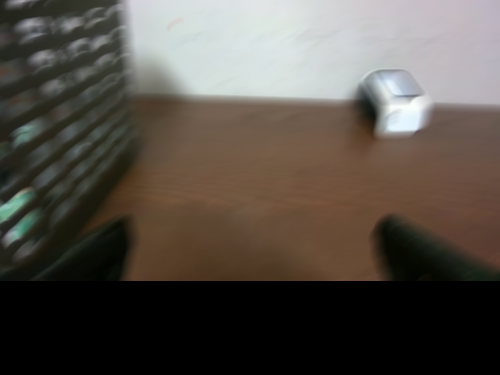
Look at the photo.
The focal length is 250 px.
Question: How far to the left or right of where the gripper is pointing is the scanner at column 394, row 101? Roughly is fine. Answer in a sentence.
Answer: The arm's lateral step to align the jaws with the scanner at column 394, row 101 is 0.25 m to the right.

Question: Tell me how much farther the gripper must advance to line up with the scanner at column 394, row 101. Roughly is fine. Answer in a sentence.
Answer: The gripper's remaining advance to be level with the scanner at column 394, row 101 is 0.37 m.

